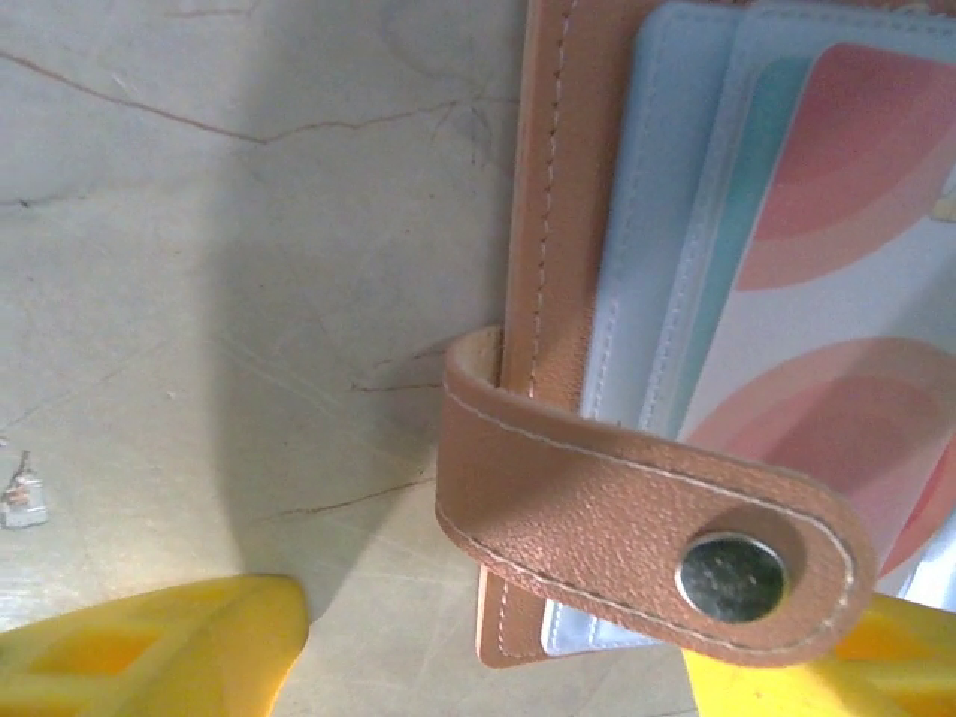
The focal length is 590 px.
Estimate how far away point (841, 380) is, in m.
0.076
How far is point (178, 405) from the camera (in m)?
0.073
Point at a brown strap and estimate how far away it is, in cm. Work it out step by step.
Position in the image: (578, 508)
Edges: (443, 426), (854, 624)
Apparent size = sqrt((854 - 443)^2 + (624 - 426)^2) = 456 px
Real size ≈ 4.0 cm
Depth = focal length * real size / apparent size = 590 * 4.0 / 456 = 5.2 cm
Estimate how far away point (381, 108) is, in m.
0.063
